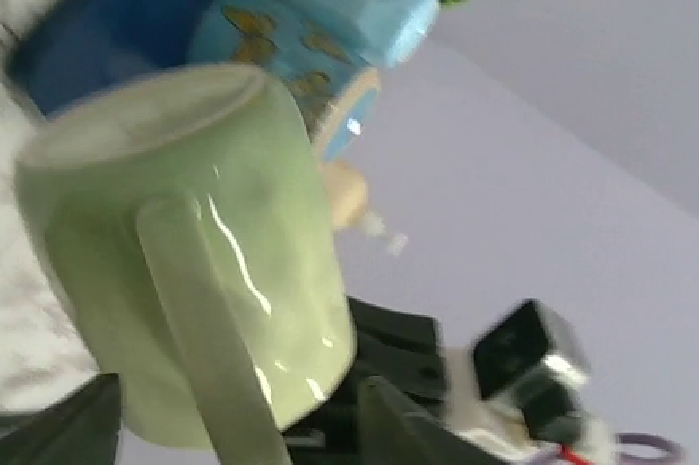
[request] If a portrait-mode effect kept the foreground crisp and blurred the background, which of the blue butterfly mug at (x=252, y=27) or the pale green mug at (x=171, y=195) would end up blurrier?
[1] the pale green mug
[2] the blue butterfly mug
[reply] [2] the blue butterfly mug
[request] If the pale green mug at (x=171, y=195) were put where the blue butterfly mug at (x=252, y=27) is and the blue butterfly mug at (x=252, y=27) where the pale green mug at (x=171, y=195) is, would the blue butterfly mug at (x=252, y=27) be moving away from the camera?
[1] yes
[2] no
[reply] [2] no
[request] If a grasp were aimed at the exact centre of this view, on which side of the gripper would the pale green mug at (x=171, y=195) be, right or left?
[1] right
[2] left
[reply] [2] left
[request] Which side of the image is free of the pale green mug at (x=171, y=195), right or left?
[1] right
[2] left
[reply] [1] right
